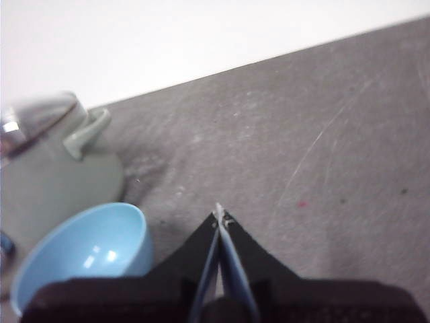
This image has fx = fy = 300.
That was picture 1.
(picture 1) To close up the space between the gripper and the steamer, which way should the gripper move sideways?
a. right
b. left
b
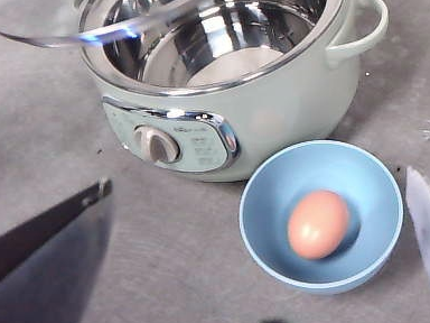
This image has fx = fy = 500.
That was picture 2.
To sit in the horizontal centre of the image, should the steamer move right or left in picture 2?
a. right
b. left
b
